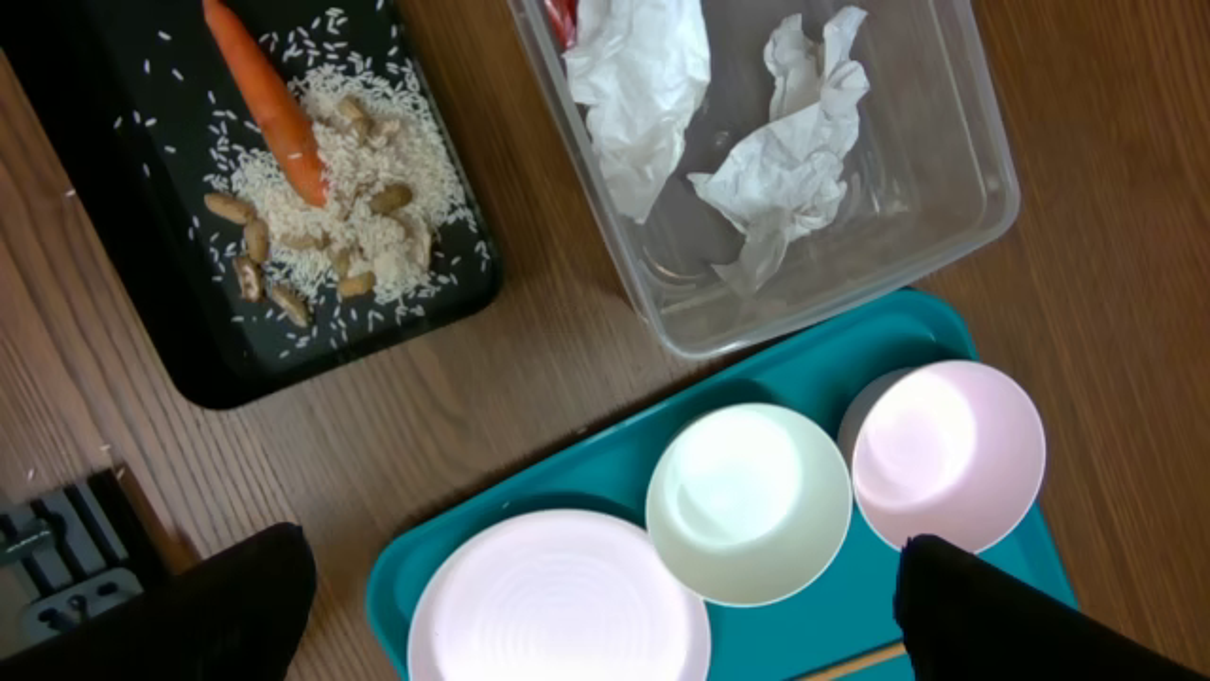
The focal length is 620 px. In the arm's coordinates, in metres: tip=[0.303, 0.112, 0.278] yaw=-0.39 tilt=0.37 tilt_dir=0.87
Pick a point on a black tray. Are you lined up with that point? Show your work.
Black tray: at (78, 44)
Spot straight below the gripper: (550, 346)
Offset right in the picture ≈ -0.254 m
Offset up in the picture ≈ 0.165 m
Picture right, in the arm's axes = (cos(yaw), sin(yaw)) = (cos(-0.39), sin(-0.39)) = (0.925, -0.380)
Picture up, in the arm's axes = (-sin(yaw), cos(yaw)) = (0.380, 0.925)
Move = offset right × picture right + offset up × picture up = -0.254 × (0.925, -0.380) + 0.165 × (0.380, 0.925) = (-0.172, 0.249) m
Target = tip + move = (0.303, 0.112) + (-0.172, 0.249) = (0.131, 0.361) m
Distance to move = √((-0.172)² + 0.249²) = 0.303 m
Lined up (within 0.02 m)? 0.303 ≥ 0.02, so no
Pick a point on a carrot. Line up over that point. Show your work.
Carrot: at (278, 116)
Spot straight below the gripper: (550, 346)
Offset right in the picture ≈ -0.143 m
Offset up in the picture ≈ 0.125 m
Picture right, in the arm's axes = (cos(yaw), sin(yaw)) = (cos(-0.39), sin(-0.39)) = (0.925, -0.380)
Picture up, in the arm's axes = (-sin(yaw), cos(yaw)) = (0.380, 0.925)
Move = offset right × picture right + offset up × picture up = -0.143 × (0.925, -0.380) + 0.125 × (0.380, 0.925) = (-0.085, 0.170) m
Target = tip + move = (0.303, 0.112) + (-0.085, 0.170) = (0.218, 0.282) m
Distance to move = √((-0.085)² + 0.170²) = 0.190 m
Lined up to begin with (within 0.02 m)? 0.190 ≥ 0.02, so no
